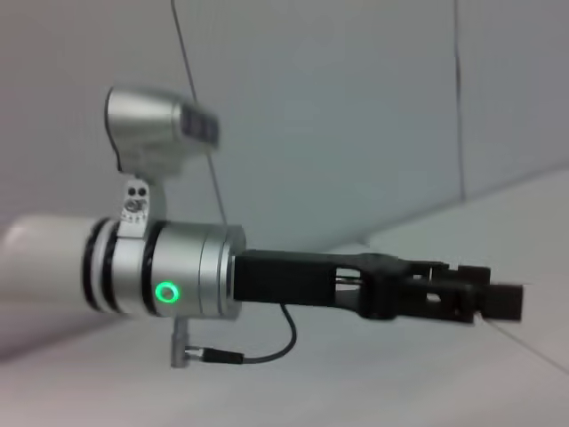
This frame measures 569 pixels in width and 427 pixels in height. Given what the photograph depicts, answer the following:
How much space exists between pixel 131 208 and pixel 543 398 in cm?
38.8

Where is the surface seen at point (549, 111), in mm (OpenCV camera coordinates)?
(423, -167, 883)

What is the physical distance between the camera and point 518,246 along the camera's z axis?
28.78 inches

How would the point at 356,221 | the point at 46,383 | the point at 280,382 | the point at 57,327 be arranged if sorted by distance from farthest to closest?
the point at 356,221
the point at 57,327
the point at 46,383
the point at 280,382

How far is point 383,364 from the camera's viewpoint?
55.9cm

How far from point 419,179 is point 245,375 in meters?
0.428

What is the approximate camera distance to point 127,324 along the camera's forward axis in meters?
0.733

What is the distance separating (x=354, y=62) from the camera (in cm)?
74.3

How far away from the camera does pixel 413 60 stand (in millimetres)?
772

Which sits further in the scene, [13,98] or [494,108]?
[494,108]

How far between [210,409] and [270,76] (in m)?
0.416

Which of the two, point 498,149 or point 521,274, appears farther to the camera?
point 498,149

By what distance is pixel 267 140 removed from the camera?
0.741m

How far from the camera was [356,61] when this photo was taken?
744 mm

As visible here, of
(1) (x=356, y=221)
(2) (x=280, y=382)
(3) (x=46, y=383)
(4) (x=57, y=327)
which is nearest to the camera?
(2) (x=280, y=382)

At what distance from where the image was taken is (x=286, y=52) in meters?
0.706

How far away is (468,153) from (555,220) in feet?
0.533

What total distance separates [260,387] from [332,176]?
34.3 cm

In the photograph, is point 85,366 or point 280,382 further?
point 85,366

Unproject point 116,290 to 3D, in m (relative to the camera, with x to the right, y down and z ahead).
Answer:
(-0.104, 0.046, 0.326)

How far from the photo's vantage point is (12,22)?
0.592 m

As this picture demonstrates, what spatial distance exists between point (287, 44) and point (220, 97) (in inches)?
4.39

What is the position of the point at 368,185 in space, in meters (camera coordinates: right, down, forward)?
(0.120, -0.044, 0.818)
